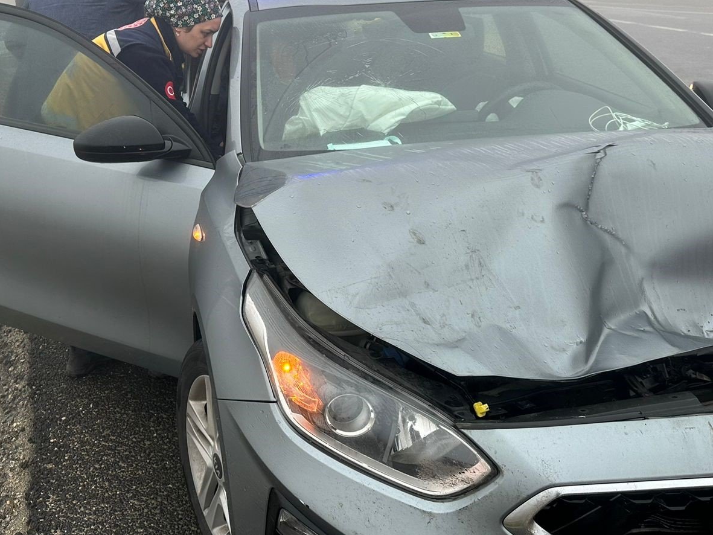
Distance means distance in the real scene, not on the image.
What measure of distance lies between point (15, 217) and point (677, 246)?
2224 millimetres

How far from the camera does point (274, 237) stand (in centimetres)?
215

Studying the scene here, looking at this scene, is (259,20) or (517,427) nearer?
(517,427)

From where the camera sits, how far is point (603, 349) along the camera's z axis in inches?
72.8

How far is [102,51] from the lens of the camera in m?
3.23

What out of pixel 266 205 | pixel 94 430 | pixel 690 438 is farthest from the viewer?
pixel 94 430

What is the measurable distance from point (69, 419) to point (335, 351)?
1.91 meters

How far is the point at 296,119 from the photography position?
9.74 ft

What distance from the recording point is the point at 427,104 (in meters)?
3.12

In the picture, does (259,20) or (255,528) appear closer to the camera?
(255,528)

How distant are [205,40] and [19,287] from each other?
1.24 m

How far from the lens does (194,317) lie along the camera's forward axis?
270cm

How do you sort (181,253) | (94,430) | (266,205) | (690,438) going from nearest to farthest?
(690,438)
(266,205)
(181,253)
(94,430)

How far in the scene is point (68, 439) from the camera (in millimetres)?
3368

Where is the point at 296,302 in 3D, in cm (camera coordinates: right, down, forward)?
(-13, 7, 209)

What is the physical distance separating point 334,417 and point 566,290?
52cm

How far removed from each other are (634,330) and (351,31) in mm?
1764

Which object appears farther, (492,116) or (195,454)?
(492,116)

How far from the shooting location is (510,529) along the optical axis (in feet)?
5.65

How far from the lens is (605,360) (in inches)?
72.0

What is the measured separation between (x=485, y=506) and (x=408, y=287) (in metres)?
0.45

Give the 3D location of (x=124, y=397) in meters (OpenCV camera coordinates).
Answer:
(-0.89, 0.50, 3.70)

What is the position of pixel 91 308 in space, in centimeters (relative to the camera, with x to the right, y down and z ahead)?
(-89, 14, 320)
